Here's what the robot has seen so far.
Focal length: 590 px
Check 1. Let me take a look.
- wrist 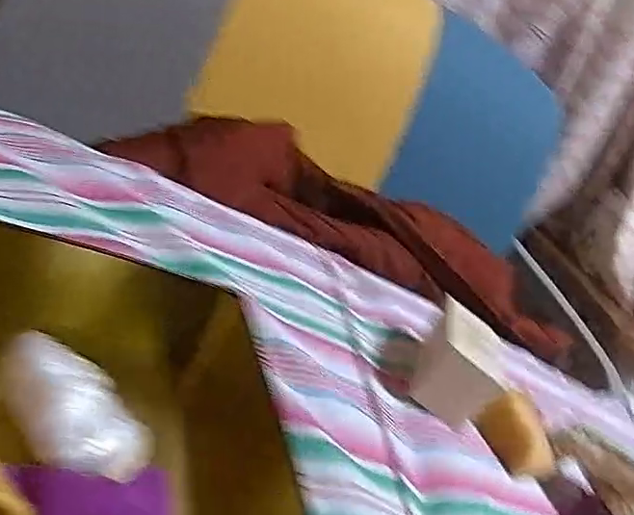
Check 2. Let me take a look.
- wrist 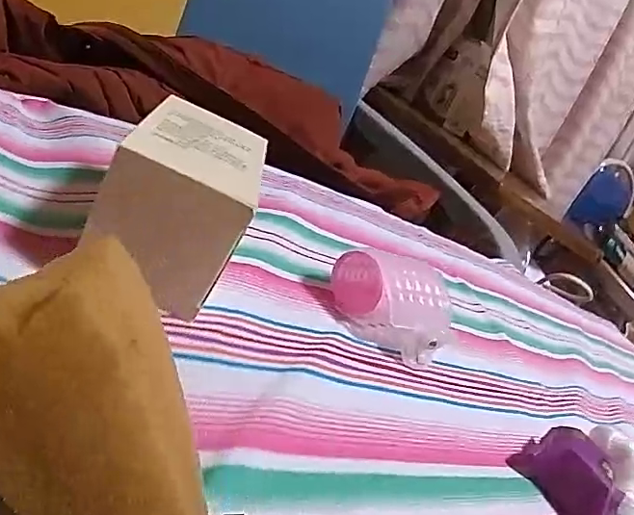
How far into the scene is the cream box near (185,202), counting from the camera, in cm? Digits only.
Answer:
18.8
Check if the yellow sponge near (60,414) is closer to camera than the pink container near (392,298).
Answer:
Yes.
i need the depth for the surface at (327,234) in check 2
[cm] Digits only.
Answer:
36.7
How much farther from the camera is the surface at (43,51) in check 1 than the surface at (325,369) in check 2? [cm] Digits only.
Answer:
62.8
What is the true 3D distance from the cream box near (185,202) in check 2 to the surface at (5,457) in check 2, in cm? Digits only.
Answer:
11.7
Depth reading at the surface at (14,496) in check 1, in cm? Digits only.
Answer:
12.0
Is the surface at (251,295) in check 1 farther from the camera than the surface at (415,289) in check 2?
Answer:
Yes.
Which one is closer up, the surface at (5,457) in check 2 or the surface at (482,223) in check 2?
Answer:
surface at (5,457) in check 2
